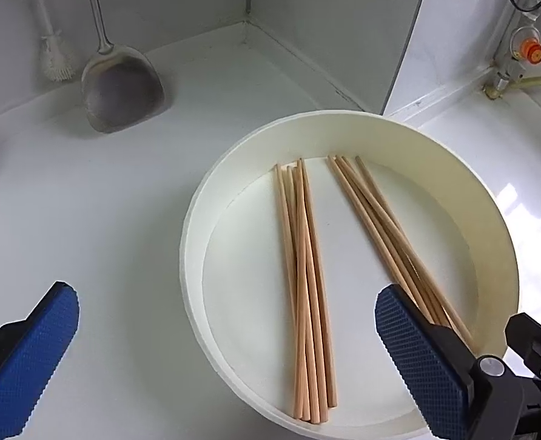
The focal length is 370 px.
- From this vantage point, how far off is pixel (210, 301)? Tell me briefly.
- 29.9cm from the camera.
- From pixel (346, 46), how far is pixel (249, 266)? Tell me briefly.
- Looks like 26.6cm.
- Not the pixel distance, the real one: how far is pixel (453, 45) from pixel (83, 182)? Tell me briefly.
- My estimate is 46.8cm.
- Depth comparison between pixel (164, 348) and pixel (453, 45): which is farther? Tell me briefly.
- I'd go with pixel (453, 45).
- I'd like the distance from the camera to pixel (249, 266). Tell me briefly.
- Roughly 31.9cm.
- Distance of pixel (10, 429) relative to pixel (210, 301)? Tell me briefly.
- 24.0cm
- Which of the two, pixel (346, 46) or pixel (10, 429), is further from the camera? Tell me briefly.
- The farther one is pixel (346, 46).
